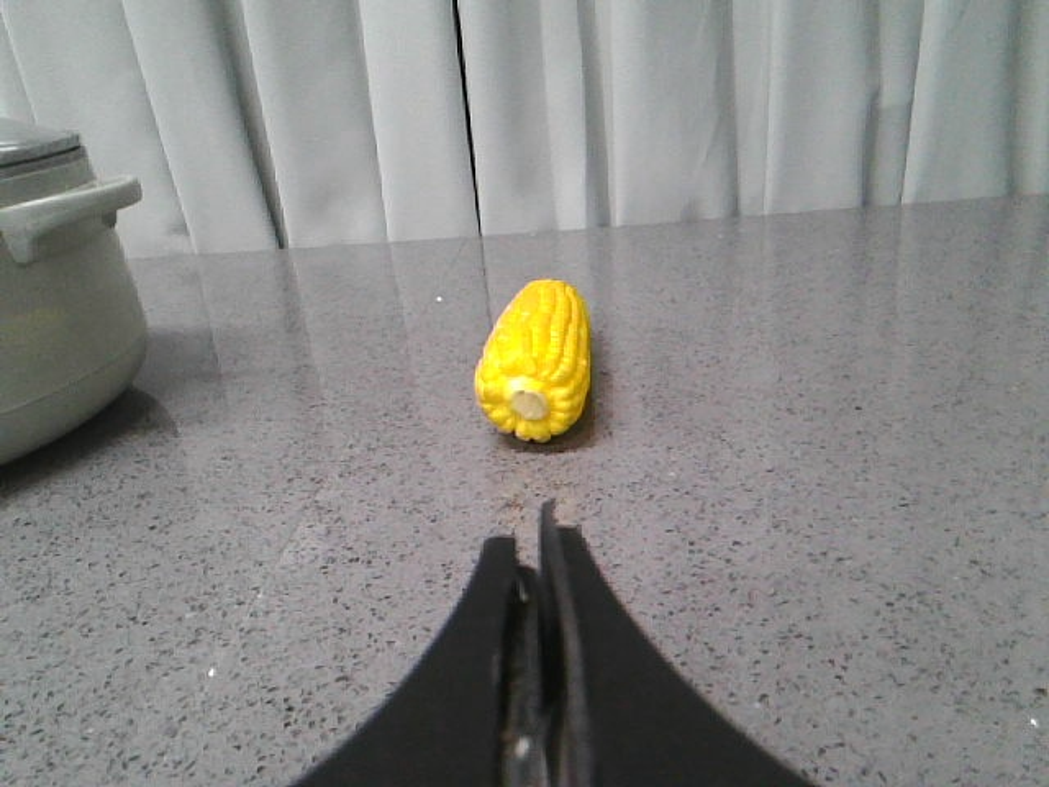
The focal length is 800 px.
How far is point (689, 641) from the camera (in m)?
0.24
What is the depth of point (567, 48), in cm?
71.2
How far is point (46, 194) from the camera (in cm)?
37.1
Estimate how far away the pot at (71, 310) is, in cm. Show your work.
Physical size: about 14.7 cm
Opposite edges: (73, 133), (73, 427)
Apparent size = 427 - 133 = 294 px
Depth = focal length * physical size / apparent size = 800 * 14.7 / 294 = 40.0 cm
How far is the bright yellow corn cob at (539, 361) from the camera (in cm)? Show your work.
Physical size: about 5.0 cm
Opposite edges: (479, 361), (589, 361)
Apparent size = 589 - 479 = 110 px
Depth = focal length * physical size / apparent size = 800 * 5.0 / 110 = 36.4 cm
